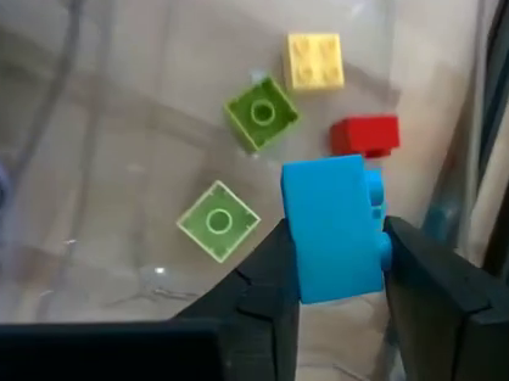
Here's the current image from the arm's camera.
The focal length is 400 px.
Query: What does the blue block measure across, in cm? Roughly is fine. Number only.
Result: 2
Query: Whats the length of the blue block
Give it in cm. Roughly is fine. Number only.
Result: 3
